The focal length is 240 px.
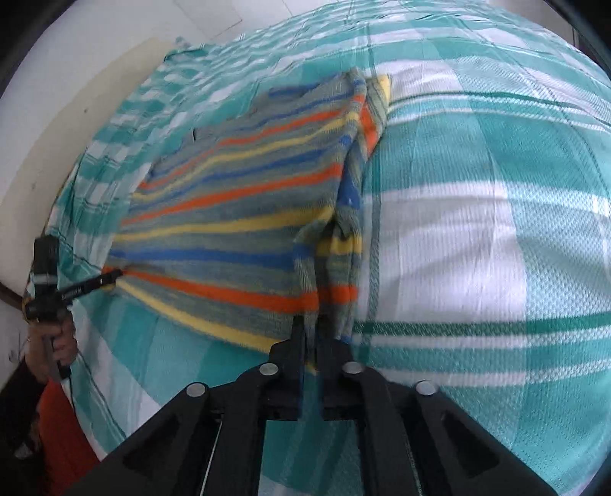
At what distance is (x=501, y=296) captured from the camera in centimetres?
6.6

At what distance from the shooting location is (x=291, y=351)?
0.088 meters

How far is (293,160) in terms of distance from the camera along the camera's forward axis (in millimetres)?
151

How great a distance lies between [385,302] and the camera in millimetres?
92

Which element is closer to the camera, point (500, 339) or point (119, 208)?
point (500, 339)

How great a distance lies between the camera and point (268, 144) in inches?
6.89

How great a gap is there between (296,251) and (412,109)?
0.398 ft

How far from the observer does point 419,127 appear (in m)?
0.114

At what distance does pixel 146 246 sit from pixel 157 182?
0.422 feet

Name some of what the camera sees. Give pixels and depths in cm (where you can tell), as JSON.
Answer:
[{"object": "whole bed", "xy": [477, 248], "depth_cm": 7.8}, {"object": "white wall", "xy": [57, 95]}]

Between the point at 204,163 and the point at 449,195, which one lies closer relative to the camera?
the point at 449,195

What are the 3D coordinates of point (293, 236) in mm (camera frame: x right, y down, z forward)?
(-8, -14, 130)

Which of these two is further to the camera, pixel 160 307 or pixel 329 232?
pixel 160 307

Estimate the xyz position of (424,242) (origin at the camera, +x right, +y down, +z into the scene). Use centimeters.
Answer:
(4.9, -0.8, 9.1)

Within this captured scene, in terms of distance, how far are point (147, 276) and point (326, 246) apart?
0.637 feet

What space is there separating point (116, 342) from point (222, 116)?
12.80 inches

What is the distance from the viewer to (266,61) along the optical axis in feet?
1.068

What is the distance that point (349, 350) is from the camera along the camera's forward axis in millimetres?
85
